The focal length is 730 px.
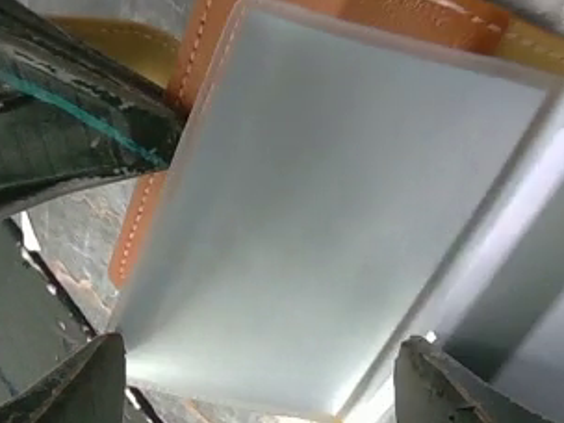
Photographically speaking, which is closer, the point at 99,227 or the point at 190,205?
the point at 190,205

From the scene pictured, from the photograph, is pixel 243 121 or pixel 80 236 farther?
pixel 80 236

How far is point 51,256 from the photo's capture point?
0.259m

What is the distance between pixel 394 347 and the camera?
159mm

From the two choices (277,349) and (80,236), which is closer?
(277,349)

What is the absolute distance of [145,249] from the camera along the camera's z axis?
0.137 metres

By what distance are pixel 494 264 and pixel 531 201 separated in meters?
0.014

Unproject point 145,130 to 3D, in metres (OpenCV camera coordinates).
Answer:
(-0.029, -0.017, 0.157)

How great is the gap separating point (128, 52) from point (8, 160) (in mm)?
47

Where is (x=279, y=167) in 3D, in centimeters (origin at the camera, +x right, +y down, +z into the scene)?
(-0.1, -0.7, 12.9)

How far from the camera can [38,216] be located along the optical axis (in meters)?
0.260

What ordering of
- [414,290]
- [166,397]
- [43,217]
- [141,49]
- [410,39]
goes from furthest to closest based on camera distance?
1. [43,217]
2. [166,397]
3. [141,49]
4. [414,290]
5. [410,39]

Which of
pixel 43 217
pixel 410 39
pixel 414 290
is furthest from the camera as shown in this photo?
pixel 43 217

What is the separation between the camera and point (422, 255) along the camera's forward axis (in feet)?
0.475

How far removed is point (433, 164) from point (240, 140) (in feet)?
0.117

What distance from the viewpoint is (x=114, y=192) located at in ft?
0.747

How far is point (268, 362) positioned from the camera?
15.6 cm

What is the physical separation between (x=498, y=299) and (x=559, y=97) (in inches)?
1.56

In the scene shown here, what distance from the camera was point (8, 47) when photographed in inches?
5.49

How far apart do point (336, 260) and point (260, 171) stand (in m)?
0.026

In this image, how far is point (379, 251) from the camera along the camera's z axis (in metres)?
0.143

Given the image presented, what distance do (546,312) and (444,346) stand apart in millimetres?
23

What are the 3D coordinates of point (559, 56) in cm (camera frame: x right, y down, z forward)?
(4.8, -2.7, 12.9)
